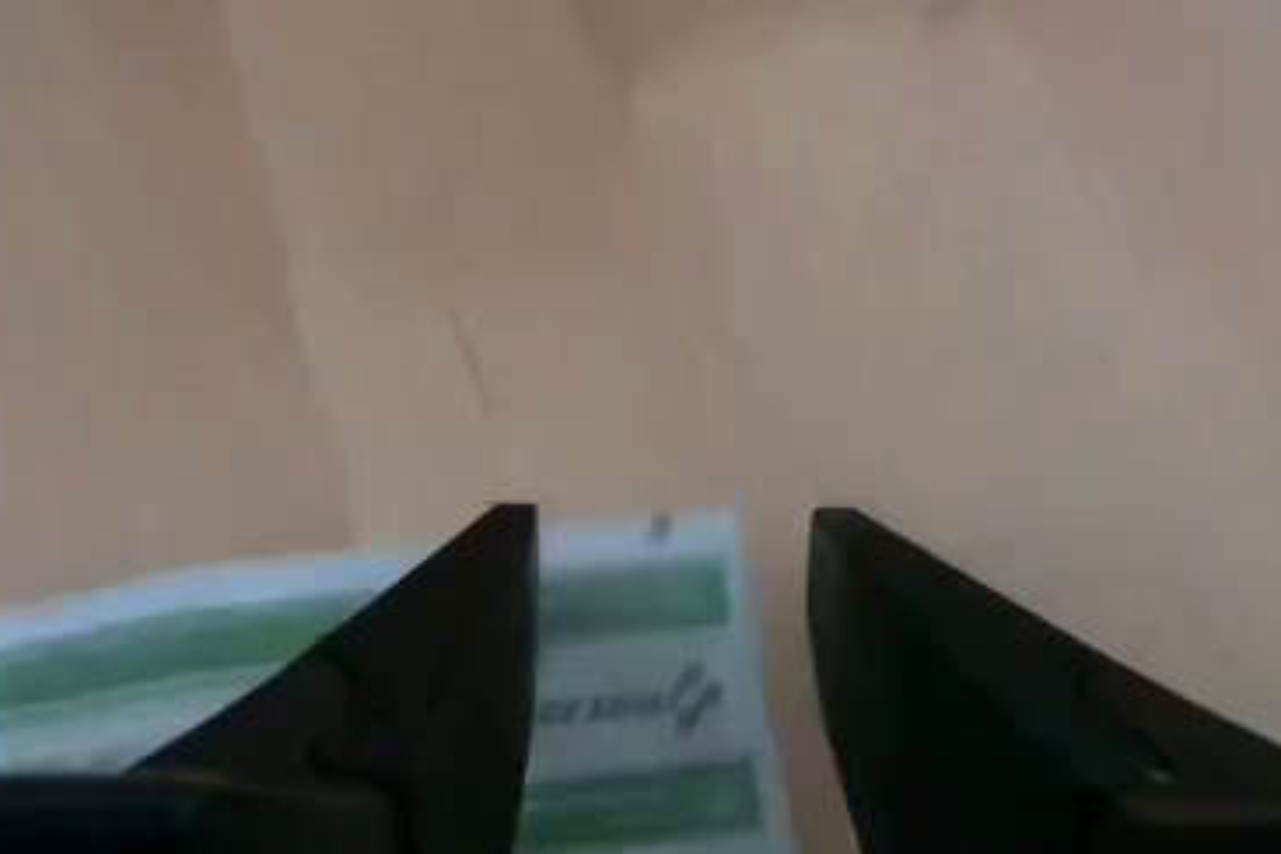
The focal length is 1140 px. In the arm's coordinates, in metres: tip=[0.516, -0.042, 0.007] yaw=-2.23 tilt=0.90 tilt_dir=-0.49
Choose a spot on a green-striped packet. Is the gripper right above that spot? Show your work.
Green-striped packet: pixel (652, 561)
Going straight down, the gripper lands at: (691, 584)
Gap right in the picture ≈ -0.004 m
Gap up in the picture ≈ 0.003 m
Picture right, in the arm's axes = (cos(yaw), sin(yaw)) = (cos(-2.23), sin(-2.23)) = (-0.612, -0.790)
Picture up, in the arm's axes = (-sin(yaw), cos(yaw)) = (0.790, -0.612)
Move = gap right · picture right + gap up · picture up = -0.004 · (-0.612, -0.790) + 0.003 · (0.790, -0.612) = (0.005, 0.001) m
Goal = tip + move = (0.516, -0.042) + (0.005, 0.001) = (0.521, -0.041) m
Length of the move = √(0.005² + 0.001²) = 0.005 m
Lined up (within 0.02 m)? 0.005 < 0.02, so yes
